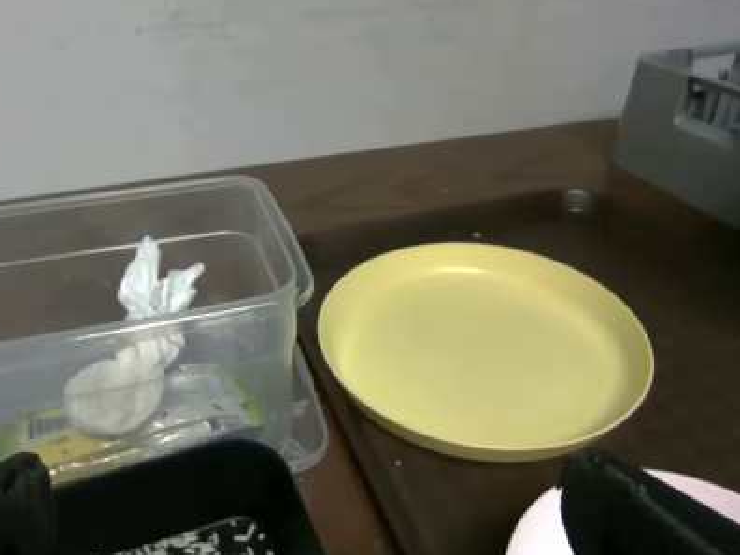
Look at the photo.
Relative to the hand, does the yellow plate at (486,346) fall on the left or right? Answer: Right.
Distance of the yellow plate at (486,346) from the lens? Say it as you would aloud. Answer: Thirty-six centimetres.
